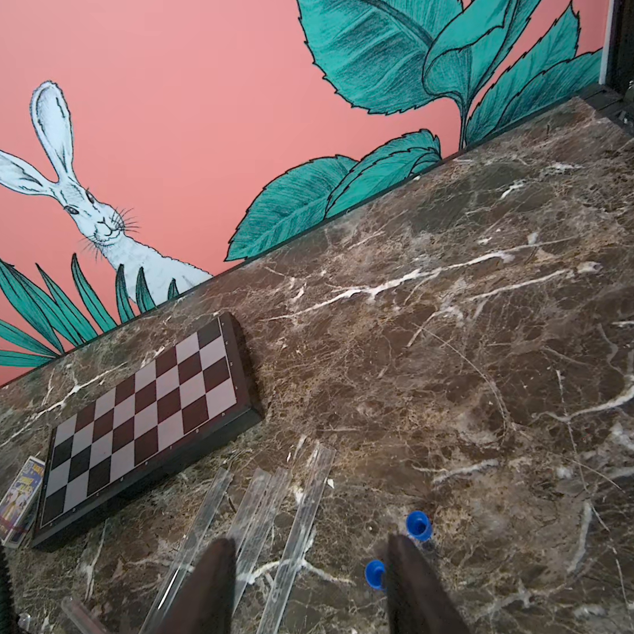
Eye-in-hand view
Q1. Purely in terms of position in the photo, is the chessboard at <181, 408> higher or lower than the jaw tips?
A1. Higher.

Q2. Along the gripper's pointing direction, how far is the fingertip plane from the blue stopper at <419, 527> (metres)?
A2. 0.12

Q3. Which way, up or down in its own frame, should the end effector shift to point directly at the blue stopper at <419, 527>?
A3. down

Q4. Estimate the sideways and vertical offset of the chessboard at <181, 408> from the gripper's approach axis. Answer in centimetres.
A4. left 14, down 17

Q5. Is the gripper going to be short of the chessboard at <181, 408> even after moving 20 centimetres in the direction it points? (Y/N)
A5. Y.

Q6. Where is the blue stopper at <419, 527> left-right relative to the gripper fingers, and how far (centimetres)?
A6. right 8

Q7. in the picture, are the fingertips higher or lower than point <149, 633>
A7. Higher.

